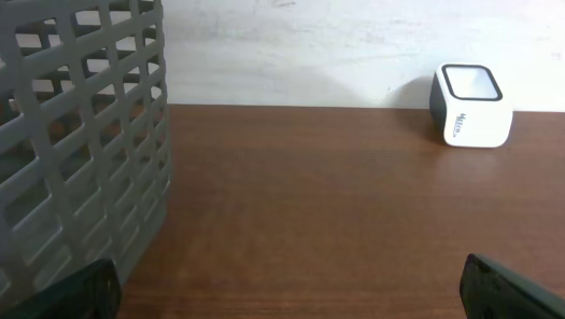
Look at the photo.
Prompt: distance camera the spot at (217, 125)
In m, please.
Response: 0.567 meters

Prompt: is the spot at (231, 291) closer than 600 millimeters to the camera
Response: yep

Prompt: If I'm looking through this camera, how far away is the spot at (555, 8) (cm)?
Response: 51.9 centimeters

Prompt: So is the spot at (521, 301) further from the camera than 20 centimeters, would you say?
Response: nope

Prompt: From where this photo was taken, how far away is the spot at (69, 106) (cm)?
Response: 18.9 centimeters

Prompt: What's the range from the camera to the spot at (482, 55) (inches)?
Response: 22.3 inches

